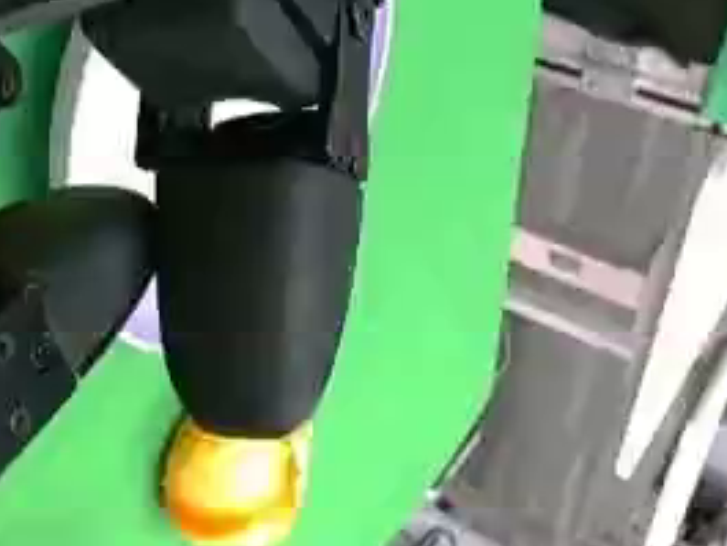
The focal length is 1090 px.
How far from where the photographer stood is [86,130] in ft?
1.051

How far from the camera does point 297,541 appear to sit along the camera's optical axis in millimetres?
680

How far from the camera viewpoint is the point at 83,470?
0.432m

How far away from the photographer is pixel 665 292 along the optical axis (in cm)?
151.9

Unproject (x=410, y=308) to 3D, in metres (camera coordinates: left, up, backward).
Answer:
(-0.028, -0.023, -0.712)

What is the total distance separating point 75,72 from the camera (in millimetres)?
313

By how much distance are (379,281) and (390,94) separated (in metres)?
0.126

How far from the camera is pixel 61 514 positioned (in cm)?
42.8

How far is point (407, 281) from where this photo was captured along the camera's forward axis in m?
0.690

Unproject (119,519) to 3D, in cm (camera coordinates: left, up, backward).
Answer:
(10.8, -11.0, -47.2)

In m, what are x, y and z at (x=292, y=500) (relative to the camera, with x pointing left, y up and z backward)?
(0.035, -0.108, -0.513)

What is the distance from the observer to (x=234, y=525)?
0.487m

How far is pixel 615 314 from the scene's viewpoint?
1786 mm
